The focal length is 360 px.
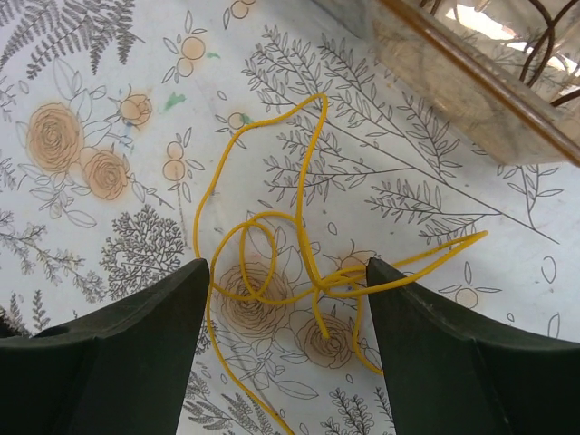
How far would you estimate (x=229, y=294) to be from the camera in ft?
0.592

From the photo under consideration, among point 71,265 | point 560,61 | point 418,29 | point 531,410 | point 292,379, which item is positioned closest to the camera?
point 531,410

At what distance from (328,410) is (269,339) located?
0.044m

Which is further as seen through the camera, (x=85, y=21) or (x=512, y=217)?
(x=85, y=21)

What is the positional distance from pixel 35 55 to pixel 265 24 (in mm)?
137

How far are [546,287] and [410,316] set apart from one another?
3.38 inches

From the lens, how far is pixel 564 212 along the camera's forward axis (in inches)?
5.52

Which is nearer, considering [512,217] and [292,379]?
[512,217]

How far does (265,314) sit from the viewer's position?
6.95 inches

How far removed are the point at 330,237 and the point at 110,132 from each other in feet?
0.431

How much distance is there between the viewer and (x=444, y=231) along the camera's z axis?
152 mm

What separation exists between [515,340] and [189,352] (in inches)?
3.92

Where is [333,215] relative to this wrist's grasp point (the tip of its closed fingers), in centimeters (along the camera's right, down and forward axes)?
(2.1, -2.2, 1.5)

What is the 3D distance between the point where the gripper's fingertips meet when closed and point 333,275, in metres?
0.028

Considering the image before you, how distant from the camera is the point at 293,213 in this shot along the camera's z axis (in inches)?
6.65

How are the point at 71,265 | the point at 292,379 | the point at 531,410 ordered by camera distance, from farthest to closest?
the point at 71,265 > the point at 292,379 > the point at 531,410

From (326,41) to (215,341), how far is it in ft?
0.510

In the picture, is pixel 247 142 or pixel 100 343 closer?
pixel 100 343

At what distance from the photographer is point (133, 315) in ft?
0.280

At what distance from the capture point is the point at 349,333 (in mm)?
166

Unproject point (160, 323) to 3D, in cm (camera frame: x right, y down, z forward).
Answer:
(-3.5, 2.8, 9.7)

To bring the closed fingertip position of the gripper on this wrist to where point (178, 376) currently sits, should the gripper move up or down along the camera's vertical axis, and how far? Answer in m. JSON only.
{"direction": "down", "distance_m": 0.030}

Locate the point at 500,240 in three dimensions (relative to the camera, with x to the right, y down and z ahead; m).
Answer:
(0.087, 0.008, 0.147)

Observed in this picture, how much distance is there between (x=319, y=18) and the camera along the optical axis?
0.519 feet

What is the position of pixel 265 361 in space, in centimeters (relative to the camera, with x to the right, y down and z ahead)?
(-1.3, 7.0, 17.9)

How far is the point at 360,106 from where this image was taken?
0.157 metres

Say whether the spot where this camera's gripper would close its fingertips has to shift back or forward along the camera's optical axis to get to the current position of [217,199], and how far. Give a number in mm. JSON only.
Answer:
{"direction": "forward", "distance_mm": 29}
